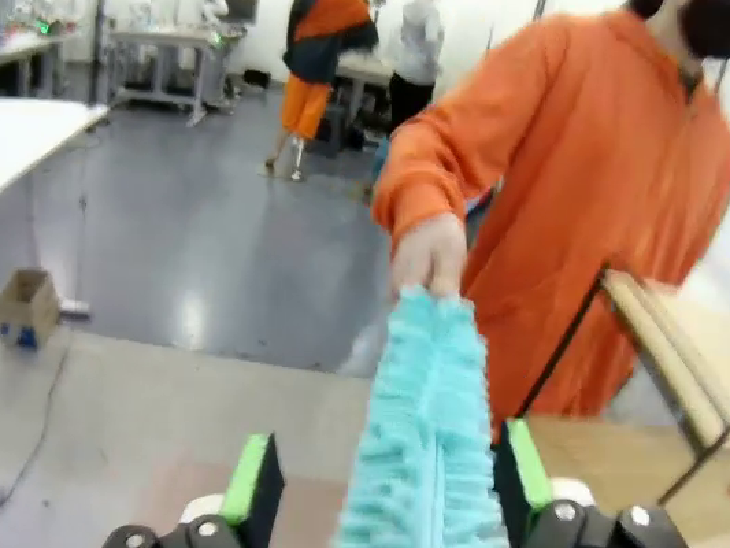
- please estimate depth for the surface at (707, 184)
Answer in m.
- It's roughly 0.634 m from the lens.
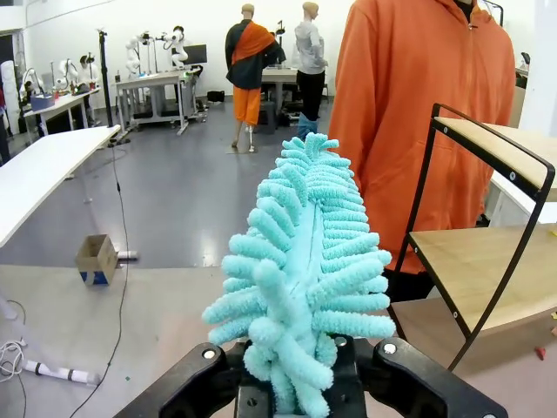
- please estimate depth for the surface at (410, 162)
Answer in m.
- It's roughly 0.631 m from the lens.
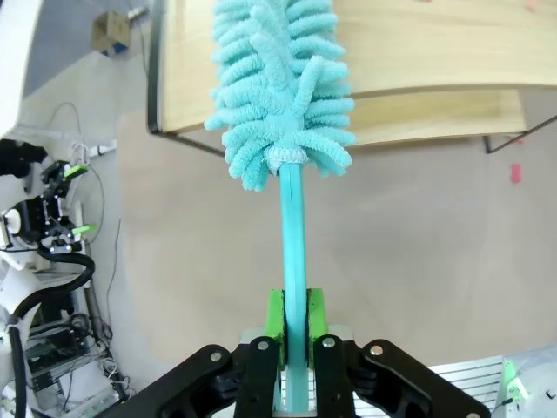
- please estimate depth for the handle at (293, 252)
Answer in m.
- It's roughly 0.126 m from the lens.
